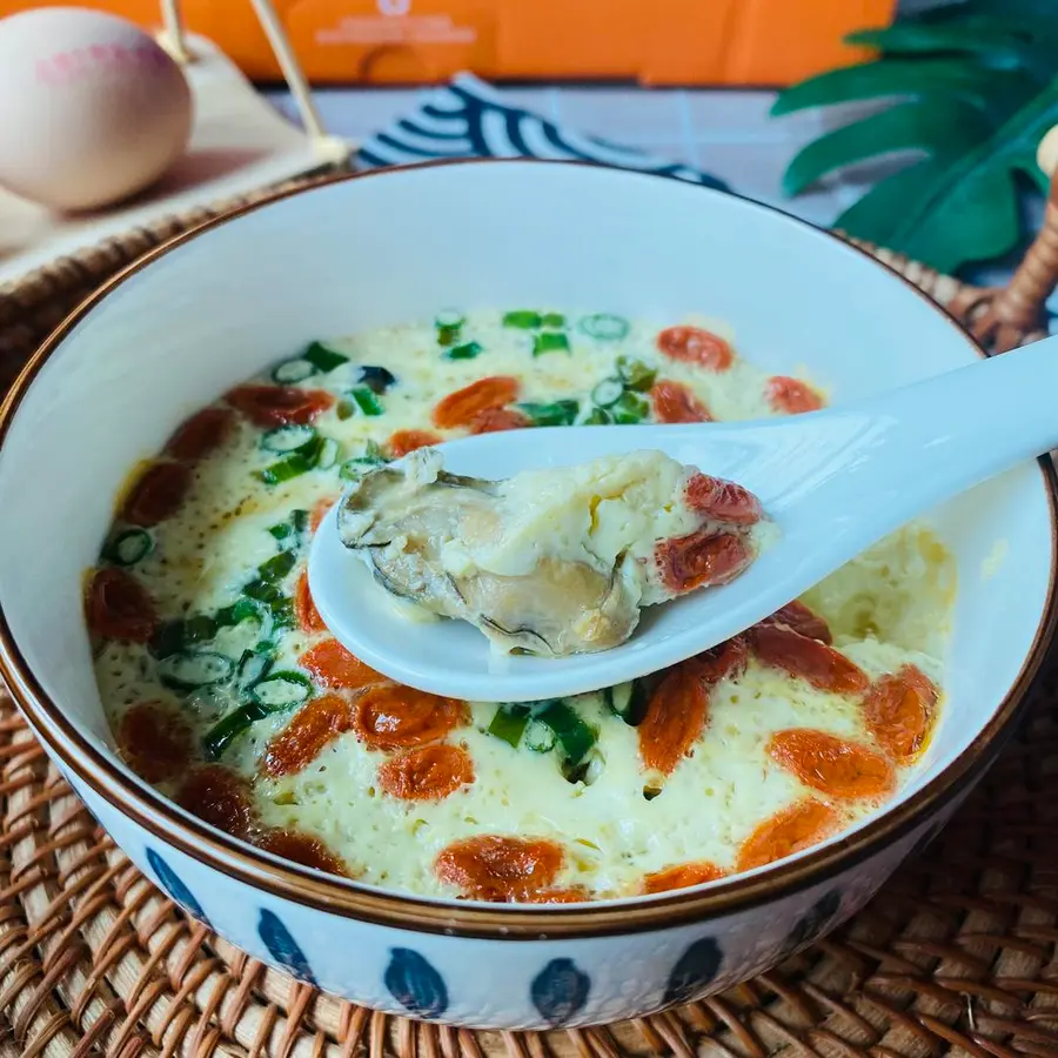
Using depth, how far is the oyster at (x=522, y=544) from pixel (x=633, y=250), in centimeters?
Close to 8.7cm.

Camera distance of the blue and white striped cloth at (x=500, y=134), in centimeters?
Estimated at 38.3cm.

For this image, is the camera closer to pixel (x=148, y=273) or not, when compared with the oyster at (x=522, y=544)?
No.

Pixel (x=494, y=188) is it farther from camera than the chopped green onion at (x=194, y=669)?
Yes.

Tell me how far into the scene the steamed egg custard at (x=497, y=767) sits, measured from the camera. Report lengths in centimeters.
It's roughly 22.7cm from the lens.

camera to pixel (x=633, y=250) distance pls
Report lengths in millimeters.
The camera is 289mm from pixel (x=633, y=250).

